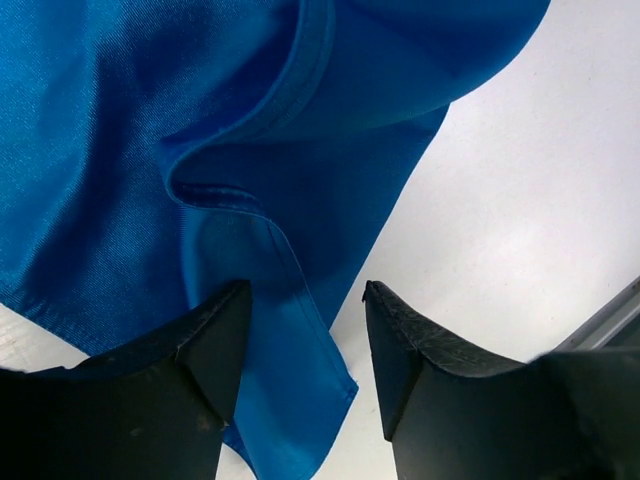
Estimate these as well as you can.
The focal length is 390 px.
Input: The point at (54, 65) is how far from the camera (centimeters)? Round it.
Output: around 12 centimeters
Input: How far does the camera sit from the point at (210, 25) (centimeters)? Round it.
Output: around 13 centimeters
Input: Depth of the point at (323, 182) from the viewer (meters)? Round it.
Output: around 0.17 meters
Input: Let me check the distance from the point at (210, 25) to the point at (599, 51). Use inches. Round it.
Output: around 9 inches
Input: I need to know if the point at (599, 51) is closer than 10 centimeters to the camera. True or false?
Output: false
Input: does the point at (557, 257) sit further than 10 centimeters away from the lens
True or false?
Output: true
